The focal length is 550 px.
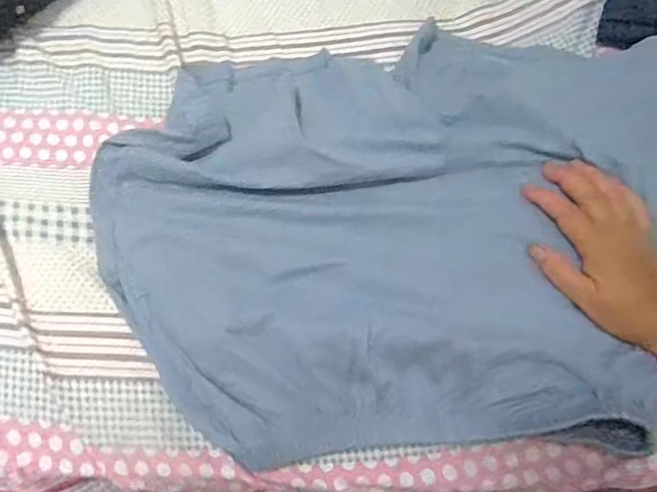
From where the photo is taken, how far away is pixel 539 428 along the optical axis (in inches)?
15.01

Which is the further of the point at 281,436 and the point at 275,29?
the point at 275,29

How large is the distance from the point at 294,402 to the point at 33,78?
375 mm

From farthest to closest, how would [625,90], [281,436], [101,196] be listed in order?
[625,90] > [101,196] > [281,436]

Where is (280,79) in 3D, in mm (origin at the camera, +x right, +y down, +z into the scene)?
(-44, -145, 482)

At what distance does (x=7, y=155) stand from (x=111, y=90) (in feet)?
0.350

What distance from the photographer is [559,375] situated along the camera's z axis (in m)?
0.394

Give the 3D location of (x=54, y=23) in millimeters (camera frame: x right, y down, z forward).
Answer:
(-263, -213, 511)

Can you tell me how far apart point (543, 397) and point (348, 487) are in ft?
0.494

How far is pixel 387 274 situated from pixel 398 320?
0.040 m

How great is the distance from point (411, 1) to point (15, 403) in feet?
1.618

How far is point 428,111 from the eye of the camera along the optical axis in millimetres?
468

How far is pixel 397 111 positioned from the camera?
469mm

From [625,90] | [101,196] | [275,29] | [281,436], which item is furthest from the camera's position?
[275,29]

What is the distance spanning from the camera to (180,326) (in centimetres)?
39.0

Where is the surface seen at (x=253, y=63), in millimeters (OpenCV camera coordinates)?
(-69, -163, 493)

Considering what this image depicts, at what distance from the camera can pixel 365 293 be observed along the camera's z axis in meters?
0.410

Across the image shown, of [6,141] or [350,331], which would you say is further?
[6,141]

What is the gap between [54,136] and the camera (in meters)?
0.469

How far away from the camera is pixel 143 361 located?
39.9 centimetres

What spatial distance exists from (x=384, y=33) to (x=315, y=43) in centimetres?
6.4

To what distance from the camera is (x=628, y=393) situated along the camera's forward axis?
0.383 meters

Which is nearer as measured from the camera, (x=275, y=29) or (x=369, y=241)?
(x=369, y=241)
